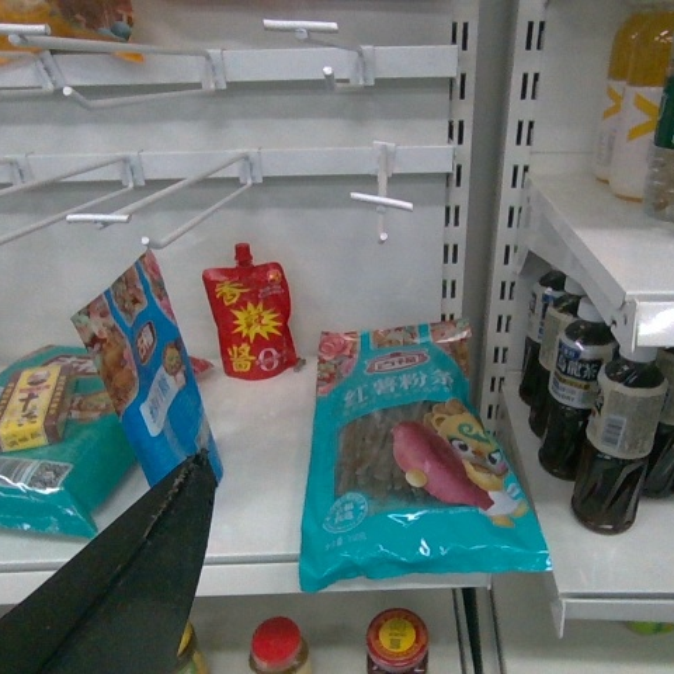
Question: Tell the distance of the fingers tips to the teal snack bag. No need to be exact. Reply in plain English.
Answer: The fingertips are 42 cm from the teal snack bag.

